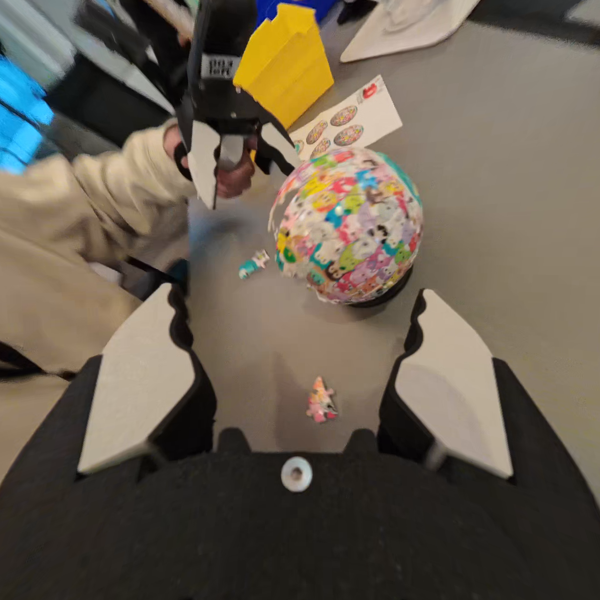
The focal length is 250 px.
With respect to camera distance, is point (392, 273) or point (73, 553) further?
point (392, 273)

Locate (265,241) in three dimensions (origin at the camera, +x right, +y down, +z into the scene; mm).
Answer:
(-56, -94, 402)

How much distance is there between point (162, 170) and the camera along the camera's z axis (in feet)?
1.197

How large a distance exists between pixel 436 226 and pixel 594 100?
0.518 ft

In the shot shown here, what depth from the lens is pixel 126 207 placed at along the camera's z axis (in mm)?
416

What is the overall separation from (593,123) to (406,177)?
18.1 cm

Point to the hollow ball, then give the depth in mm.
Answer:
[349, 224], 163 mm

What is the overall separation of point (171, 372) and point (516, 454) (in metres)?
0.089

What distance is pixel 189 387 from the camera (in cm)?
6.9

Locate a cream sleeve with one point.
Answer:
[97, 207]

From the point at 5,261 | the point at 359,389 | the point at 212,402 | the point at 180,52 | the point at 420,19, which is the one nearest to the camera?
the point at 212,402

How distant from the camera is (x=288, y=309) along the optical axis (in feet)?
1.049

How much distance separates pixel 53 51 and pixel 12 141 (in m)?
1.315

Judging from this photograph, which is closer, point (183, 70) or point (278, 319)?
point (278, 319)

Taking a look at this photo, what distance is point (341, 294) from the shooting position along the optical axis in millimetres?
195

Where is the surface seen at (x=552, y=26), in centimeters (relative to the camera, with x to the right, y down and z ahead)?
(26.8, -29.2, 26.8)

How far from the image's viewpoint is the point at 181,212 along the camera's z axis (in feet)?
7.248

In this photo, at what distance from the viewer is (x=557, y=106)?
23.3 centimetres

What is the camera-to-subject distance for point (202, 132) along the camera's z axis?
0.251m
